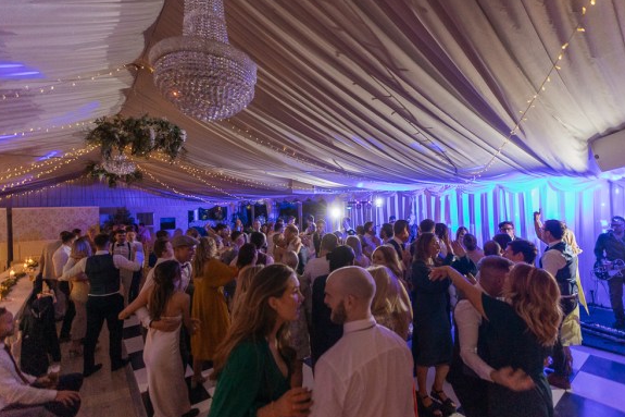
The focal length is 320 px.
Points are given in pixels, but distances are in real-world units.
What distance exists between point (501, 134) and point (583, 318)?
3.70 m

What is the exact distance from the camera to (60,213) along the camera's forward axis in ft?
34.3

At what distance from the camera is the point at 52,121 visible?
147 inches

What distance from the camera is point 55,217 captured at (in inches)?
407

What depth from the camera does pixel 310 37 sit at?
209 centimetres

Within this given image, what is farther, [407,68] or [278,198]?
[278,198]

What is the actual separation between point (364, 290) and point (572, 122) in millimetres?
2716

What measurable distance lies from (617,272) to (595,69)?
3823 mm

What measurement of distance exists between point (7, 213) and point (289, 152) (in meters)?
9.98

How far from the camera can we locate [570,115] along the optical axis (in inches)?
102

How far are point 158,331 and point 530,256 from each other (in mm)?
3035

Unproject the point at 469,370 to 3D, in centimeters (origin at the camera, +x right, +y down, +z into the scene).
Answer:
(87, 90, 179)

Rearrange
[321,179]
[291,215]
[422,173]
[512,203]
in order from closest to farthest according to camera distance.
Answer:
[422,173] → [512,203] → [321,179] → [291,215]

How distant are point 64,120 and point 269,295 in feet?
13.6

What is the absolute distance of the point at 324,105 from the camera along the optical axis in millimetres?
3038

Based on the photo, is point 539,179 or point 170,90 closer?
point 170,90

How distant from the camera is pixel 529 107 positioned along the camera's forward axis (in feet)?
7.84

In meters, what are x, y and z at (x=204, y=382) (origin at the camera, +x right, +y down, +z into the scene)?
(-1.08, 1.74, 3.22)

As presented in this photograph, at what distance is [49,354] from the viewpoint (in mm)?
3640

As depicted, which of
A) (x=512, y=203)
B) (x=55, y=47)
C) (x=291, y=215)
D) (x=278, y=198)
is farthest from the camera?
(x=291, y=215)

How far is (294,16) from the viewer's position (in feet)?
6.39

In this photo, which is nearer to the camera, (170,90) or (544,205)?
(170,90)

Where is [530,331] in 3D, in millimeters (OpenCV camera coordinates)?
(1021, 574, 1502)
